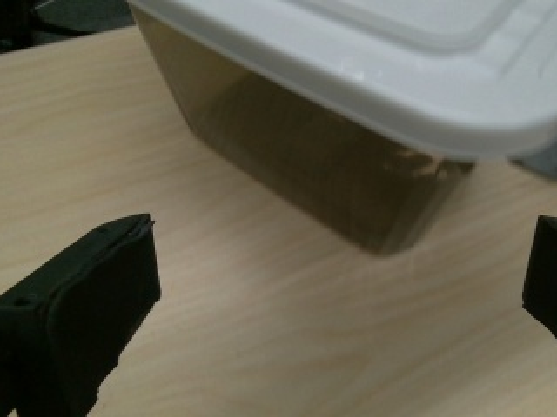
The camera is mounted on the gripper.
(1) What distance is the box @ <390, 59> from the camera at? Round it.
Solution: About 12 cm.
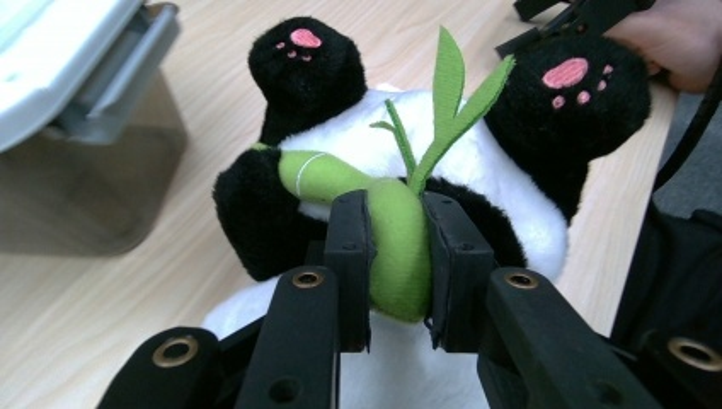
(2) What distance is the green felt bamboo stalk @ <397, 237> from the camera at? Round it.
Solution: About 10 cm.
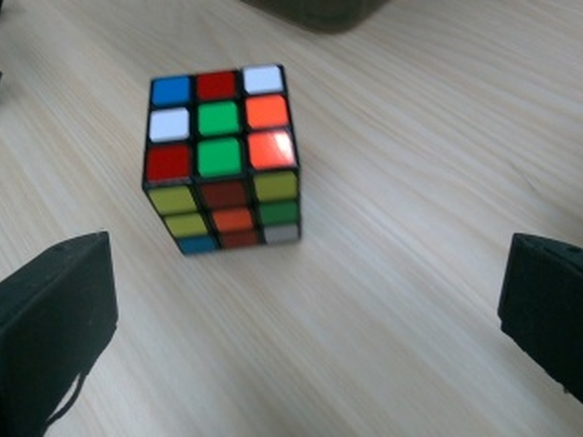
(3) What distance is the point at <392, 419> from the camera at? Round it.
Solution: About 15 cm.
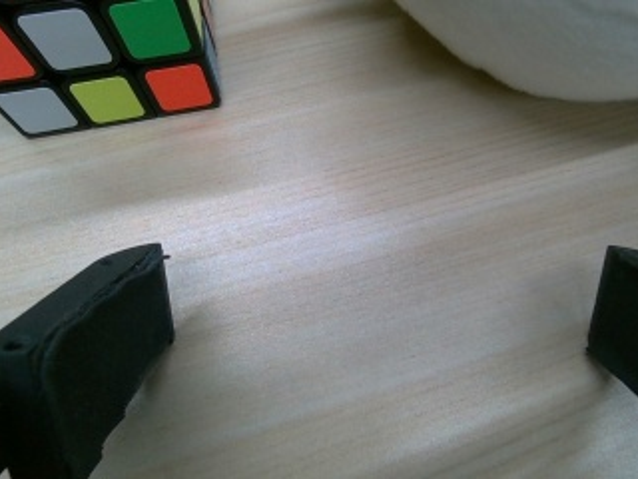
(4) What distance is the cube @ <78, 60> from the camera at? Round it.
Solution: About 11 cm.
